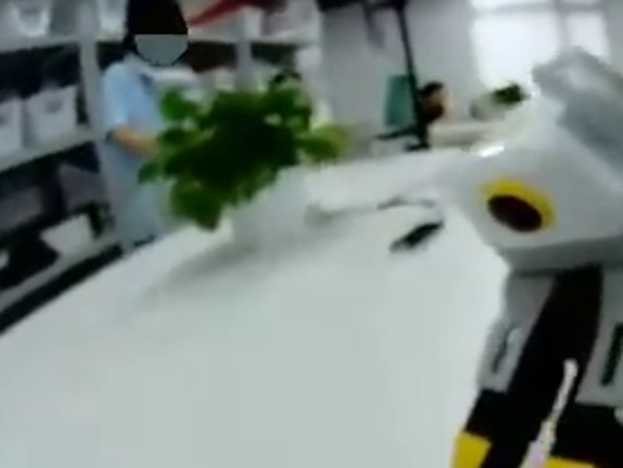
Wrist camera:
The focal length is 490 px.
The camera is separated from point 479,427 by 18.3cm.
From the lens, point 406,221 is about 79.4cm away.
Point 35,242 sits 223.3cm from the camera.
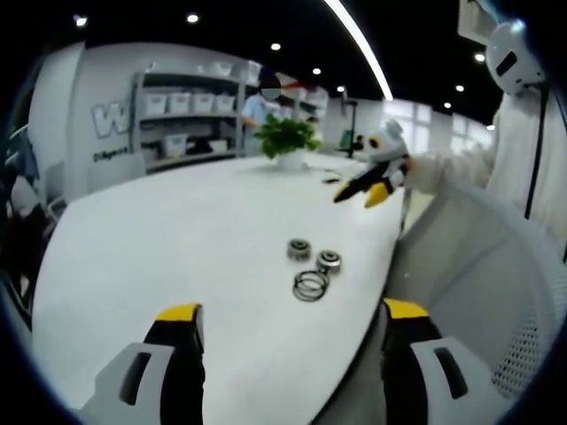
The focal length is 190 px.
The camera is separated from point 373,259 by 31.2cm.
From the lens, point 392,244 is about 35.9cm away.
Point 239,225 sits 40.3cm from the camera.
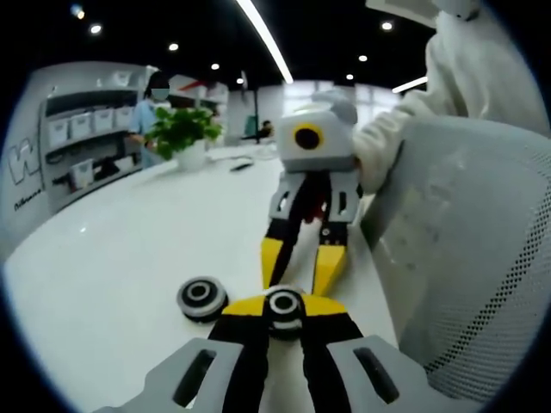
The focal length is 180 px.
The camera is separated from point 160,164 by 105.2cm.
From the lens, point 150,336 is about 9.3cm away.
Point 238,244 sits 22.1cm from the camera.
